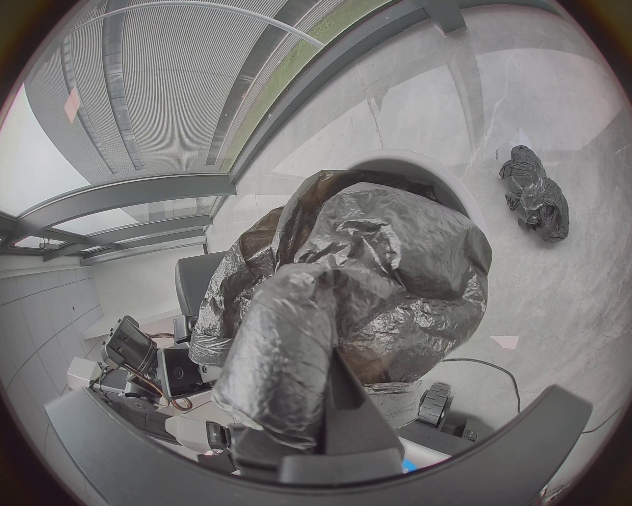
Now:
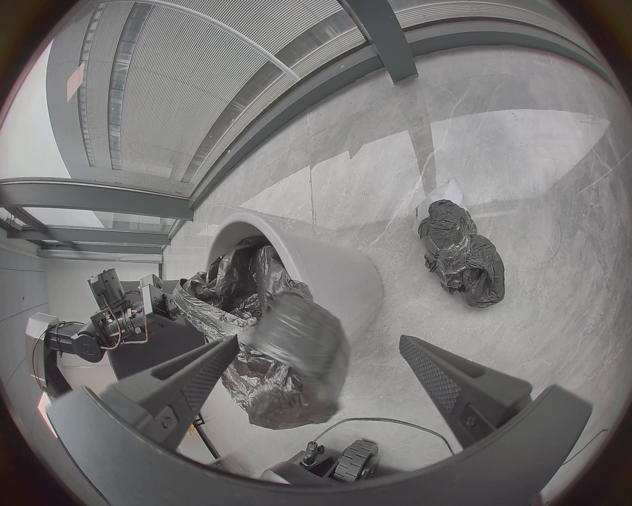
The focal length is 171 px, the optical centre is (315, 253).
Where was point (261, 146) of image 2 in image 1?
[307, 103]
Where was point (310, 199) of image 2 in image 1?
[380, 148]
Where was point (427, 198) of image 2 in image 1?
[505, 143]
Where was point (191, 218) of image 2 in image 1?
[233, 193]
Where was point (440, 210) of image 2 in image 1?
[521, 153]
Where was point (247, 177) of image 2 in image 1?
[296, 137]
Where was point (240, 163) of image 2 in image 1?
[284, 125]
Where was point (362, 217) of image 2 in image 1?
[441, 162]
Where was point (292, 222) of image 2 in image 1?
hidden
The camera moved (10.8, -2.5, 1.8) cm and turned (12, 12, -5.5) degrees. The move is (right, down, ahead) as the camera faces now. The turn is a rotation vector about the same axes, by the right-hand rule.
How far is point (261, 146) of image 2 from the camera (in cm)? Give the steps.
In image 1: (307, 103)
Lens distortion: too large to triangulate
Estimated depth: about 57.1 cm
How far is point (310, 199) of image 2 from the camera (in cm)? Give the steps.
In image 1: (380, 148)
Lens distortion: too large to triangulate
Estimated depth: about 41.4 cm
